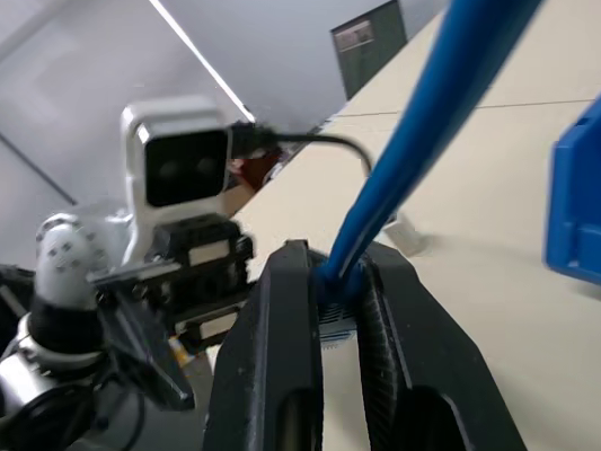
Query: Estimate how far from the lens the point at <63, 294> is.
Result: 27.9 centimetres
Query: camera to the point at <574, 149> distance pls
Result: 20.8 centimetres
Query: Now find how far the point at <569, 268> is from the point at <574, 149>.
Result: 5.5 centimetres
